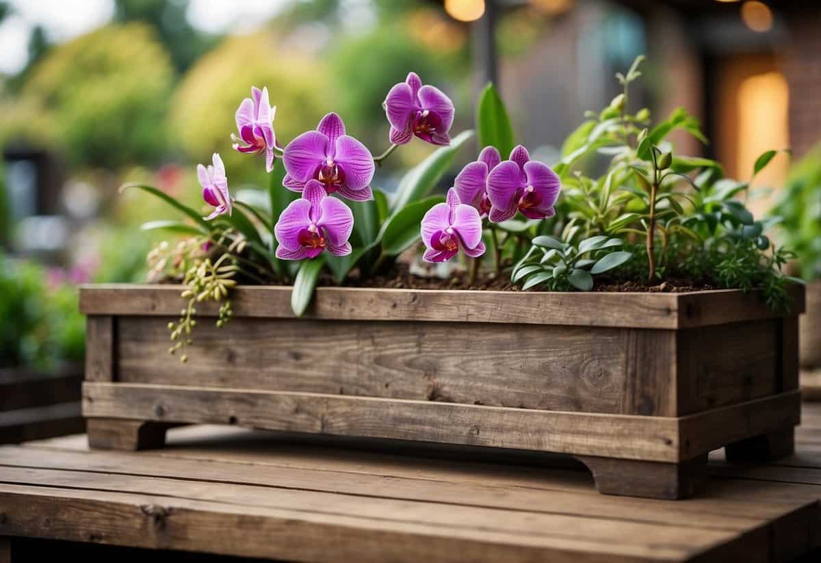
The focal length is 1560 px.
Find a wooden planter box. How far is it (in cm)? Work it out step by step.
Position in the image: (464, 374)
Endpoints: (90, 360), (795, 389)
Size in pixels = √((795 − 90)² + (389 − 360)²) = 706 px
True size ≈ 64.5 cm
Depth = focal length × true size / size in pixels = 1560 × 64.5 / 706 = 142.5 cm
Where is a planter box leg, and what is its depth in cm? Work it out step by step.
Position in the image: (646, 476)
Endpoints: (575, 456), (703, 479)
Size in pixels = √((703 − 575)² + (479 − 456)²) = 130 px
True size ≈ 11.1 cm
Depth = focal length × true size / size in pixels = 1560 × 11.1 / 130 = 133.2 cm
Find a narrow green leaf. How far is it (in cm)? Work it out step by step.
Position in the image: (170, 202)
Endpoints: (124, 184), (210, 227)
Size in pixels = √((210 − 124)² + (227 − 184)²) = 96 px
True size ≈ 9.5 cm
Depth = focal length × true size / size in pixels = 1560 × 9.5 / 96 = 154.4 cm
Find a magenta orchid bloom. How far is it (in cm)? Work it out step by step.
Position in the image: (329, 161)
Endpoints: (287, 146), (373, 176)
Size in pixels = √((373 − 287)² + (176 − 146)²) = 91 px
True size ≈ 8.2 cm
Depth = focal length × true size / size in pixels = 1560 × 8.2 / 91 = 140.6 cm
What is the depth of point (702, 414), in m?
1.341
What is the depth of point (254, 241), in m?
1.578
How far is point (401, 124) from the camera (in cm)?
140.9
